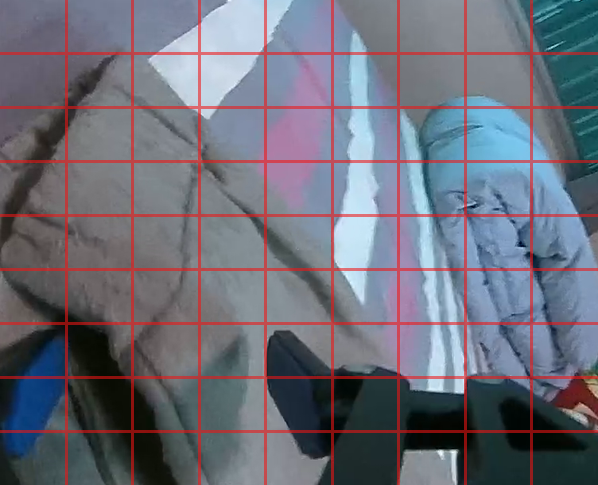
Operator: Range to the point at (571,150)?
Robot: 68.7 inches
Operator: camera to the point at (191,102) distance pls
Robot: 12.0 inches
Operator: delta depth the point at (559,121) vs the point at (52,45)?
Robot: 58.4 inches
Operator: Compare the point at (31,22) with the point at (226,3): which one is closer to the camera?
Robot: The point at (31,22)
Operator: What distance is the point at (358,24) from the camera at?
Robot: 59.9 inches
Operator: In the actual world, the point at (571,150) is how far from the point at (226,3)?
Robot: 63.4 inches
